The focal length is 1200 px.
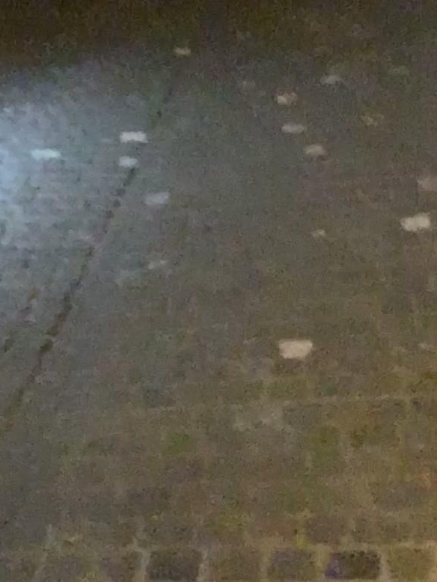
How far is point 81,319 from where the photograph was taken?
135 inches

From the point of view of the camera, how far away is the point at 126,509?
2564 millimetres

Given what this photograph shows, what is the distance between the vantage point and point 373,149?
14.3 feet

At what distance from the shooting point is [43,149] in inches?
191

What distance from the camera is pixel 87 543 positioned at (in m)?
2.47

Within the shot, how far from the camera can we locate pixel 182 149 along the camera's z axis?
4.68 m

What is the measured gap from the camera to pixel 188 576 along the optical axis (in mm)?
2334

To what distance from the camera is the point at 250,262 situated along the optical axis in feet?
11.9

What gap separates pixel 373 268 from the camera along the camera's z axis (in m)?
3.46

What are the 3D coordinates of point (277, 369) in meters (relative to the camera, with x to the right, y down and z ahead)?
(0.15, 0.19, 3.02)
